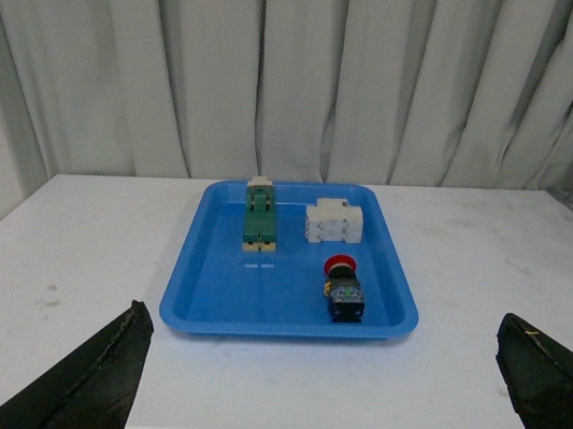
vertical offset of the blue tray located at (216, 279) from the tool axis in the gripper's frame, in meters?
The up/down offset of the blue tray located at (216, 279) from the tool axis, in the gripper's frame, is 0.255 meters down.
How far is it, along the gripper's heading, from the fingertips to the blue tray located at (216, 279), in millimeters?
Approx. 339 millimeters.
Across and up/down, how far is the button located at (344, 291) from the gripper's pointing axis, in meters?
The in-plane displacement from the gripper axis to the button located at (344, 291) amounts to 0.061 meters right and 0.226 meters down.
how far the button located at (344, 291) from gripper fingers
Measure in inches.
The fingertips are 14.4 inches from the button located at (344, 291).
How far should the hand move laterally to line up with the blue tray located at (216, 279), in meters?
From here, 0.084 meters left.
